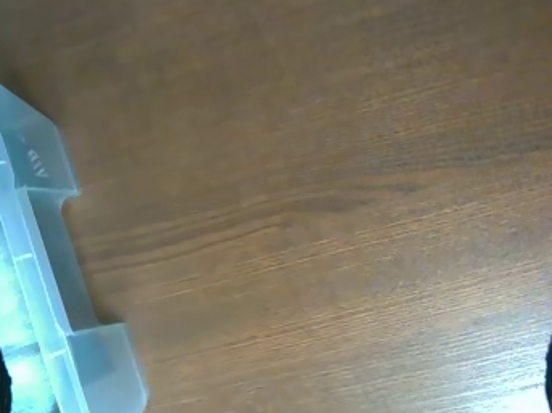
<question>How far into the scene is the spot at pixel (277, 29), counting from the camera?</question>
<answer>The z-distance from the camera to the spot at pixel (277, 29) is 39.8 cm.</answer>
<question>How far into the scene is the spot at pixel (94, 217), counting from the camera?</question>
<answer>The z-distance from the camera to the spot at pixel (94, 217) is 39.6 cm.</answer>
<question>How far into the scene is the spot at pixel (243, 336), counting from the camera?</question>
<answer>The z-distance from the camera to the spot at pixel (243, 336) is 38.4 cm.</answer>
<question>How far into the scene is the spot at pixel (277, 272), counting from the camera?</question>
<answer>The z-distance from the camera to the spot at pixel (277, 272) is 38.6 cm.</answer>
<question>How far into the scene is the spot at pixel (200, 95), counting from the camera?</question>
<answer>The z-distance from the camera to the spot at pixel (200, 95) is 39.7 cm.</answer>
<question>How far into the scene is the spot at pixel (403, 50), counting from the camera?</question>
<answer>The z-distance from the camera to the spot at pixel (403, 50) is 39.2 cm.</answer>
